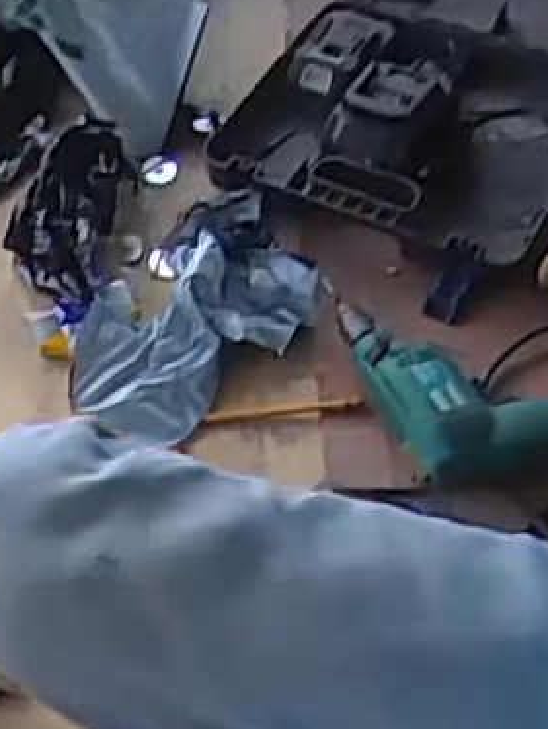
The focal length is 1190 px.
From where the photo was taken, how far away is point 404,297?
1038 millimetres

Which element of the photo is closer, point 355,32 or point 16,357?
point 16,357

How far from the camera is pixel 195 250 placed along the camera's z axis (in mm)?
1039

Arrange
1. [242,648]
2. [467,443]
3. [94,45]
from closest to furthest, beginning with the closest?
[242,648] < [467,443] < [94,45]

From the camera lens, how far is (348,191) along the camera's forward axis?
107.4 cm

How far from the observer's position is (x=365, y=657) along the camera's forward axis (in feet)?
1.428

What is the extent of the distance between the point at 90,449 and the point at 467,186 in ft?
2.300

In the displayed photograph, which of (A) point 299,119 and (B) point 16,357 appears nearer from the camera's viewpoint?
(B) point 16,357

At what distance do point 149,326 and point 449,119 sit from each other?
0.352 metres

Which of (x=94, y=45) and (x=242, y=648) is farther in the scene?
(x=94, y=45)

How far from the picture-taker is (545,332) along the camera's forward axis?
1000 millimetres

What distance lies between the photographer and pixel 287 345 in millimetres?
1014

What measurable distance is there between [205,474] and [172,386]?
0.521 metres

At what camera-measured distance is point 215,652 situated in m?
0.427

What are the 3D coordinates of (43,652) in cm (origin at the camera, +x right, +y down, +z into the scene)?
(-8.3, 10.4, 42.2)

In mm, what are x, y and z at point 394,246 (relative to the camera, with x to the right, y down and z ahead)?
(107, -105, 1069)

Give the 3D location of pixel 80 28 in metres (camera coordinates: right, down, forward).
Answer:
(-0.184, -0.321, 1.127)

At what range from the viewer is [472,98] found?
1159 millimetres

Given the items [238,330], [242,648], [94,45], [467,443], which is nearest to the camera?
[242,648]

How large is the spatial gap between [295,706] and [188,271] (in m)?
0.631

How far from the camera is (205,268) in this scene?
1016mm

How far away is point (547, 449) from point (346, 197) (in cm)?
30.1

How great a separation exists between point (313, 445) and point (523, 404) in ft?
0.543
